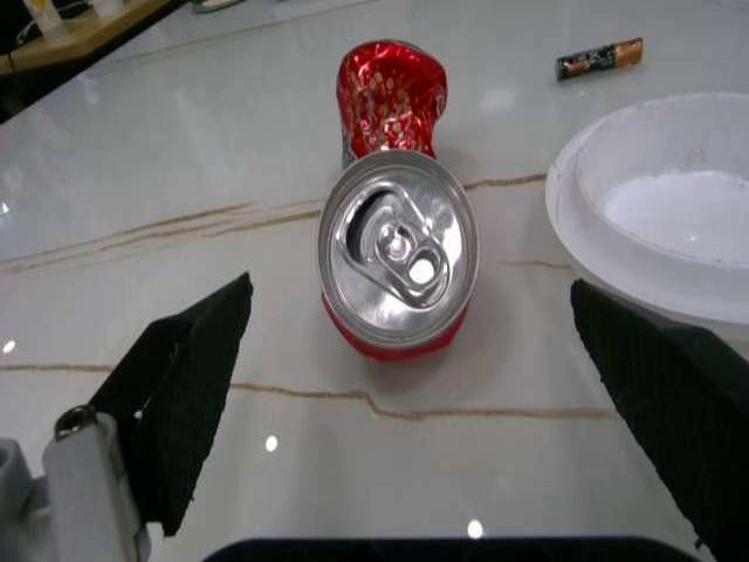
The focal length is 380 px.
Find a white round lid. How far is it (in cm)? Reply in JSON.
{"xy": [667, 211], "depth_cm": 14.4}
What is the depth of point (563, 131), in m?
0.189
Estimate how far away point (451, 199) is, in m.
0.124
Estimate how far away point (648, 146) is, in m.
0.155
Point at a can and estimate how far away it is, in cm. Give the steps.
Pixel: (396, 246)
Endpoints: (317, 264), (477, 243)
Size in the image = √((477 - 317)² + (264 - 243)²) = 161 px
Physical size ≈ 5.2 cm
Depth = focal length · physical size / size in the image = 380 · 5.2 / 161 = 12.3 cm
